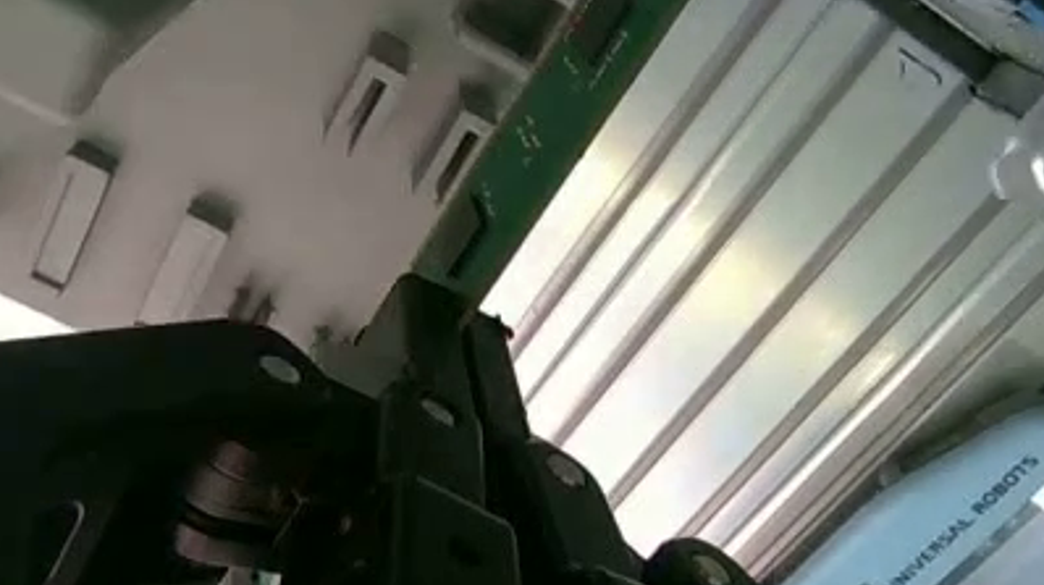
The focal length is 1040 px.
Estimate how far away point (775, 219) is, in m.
0.388
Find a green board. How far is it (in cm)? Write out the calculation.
Position in the image: (599, 48)
Endpoints: (521, 96), (588, 141)
Apparent span = √((588 − 521)² + (141 − 96)²) = 81 px
True span ≈ 1.4 cm
Depth = focal length × true span / apparent span = 1040 × 1.4 / 81 = 18.0 cm
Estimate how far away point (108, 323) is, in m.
0.415
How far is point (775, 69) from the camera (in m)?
0.361
